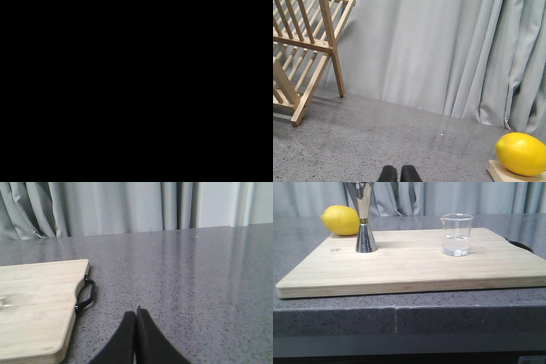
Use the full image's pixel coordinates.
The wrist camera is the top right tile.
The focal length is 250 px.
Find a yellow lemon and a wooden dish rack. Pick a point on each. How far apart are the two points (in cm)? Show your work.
Yellow lemon: at (522, 154), depth ≈ 37.4 cm
Wooden dish rack: at (282, 48), depth ≈ 54.6 cm
Gap in the image plane ≈ 48.0 cm
Depth gap = 54.6 - 37.4 = 17.2 cm
Straight-line distance = √(gap in the image plane² + depth gap²) = √(48.0² + 17.2²) = 51.0 cm
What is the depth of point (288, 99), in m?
0.426
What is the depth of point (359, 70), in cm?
76.3
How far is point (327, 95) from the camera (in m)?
0.702
